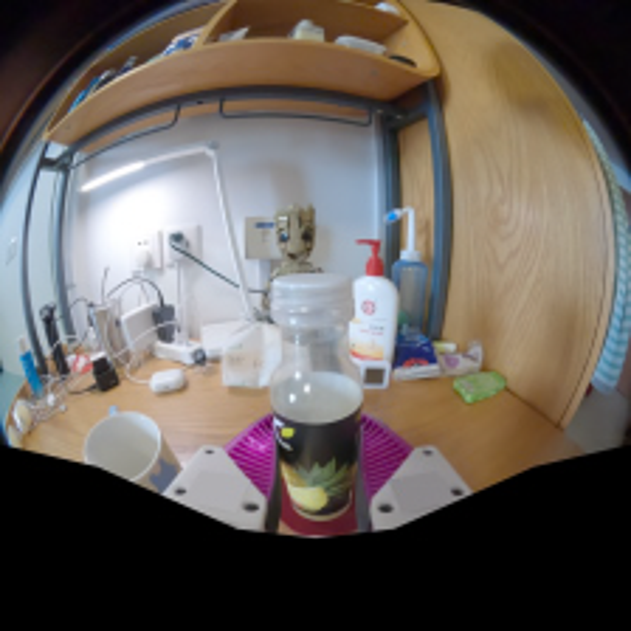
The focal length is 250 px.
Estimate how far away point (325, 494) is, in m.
0.114
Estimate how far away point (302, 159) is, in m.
0.475
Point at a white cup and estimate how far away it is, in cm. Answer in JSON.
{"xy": [130, 446], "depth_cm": 14.3}
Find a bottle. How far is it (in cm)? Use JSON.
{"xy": [316, 392], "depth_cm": 9.7}
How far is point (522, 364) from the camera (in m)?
0.260
